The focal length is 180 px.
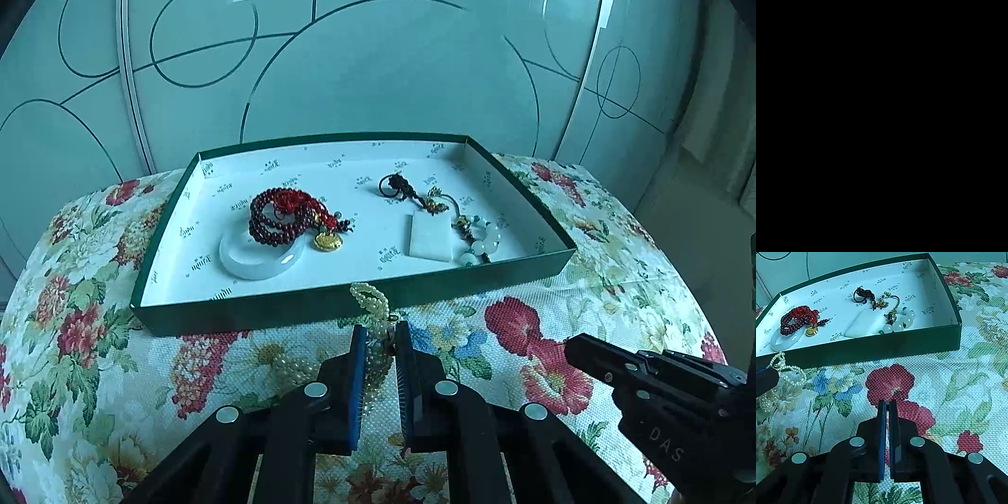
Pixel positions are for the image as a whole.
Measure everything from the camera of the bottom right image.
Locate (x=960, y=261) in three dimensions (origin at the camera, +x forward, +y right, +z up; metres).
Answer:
(0.324, 0.176, 0.257)

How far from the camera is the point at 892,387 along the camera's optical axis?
0.567ft

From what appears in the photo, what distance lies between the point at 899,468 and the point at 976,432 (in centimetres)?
8.8

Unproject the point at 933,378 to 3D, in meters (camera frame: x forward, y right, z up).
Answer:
(0.165, 0.048, -0.001)

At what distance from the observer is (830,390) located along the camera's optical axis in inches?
7.42

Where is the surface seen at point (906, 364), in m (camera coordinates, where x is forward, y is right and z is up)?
(0.183, 0.025, 0.013)

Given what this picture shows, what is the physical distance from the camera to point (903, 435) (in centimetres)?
8.9

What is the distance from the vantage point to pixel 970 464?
0.064 m

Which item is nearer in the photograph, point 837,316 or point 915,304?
point 915,304

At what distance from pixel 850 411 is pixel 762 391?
0.272 ft

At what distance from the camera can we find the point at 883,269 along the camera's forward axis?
29.5 cm

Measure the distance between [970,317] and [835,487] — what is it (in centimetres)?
22.2

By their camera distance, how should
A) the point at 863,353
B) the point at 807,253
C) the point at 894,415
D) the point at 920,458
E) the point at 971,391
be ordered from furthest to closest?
the point at 807,253 → the point at 863,353 → the point at 971,391 → the point at 894,415 → the point at 920,458

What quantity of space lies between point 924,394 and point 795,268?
0.440 meters

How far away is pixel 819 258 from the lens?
0.348 meters

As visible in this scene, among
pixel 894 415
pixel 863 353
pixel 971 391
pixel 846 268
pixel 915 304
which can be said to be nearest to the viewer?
pixel 894 415

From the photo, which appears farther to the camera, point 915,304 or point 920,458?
point 915,304

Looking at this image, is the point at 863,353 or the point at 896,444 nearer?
the point at 896,444

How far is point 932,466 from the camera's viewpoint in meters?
0.065

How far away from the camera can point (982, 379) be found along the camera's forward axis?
0.497 feet

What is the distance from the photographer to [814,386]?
197mm

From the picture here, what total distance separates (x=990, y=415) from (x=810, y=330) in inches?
9.88

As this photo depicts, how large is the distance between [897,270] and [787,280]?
1.014 feet
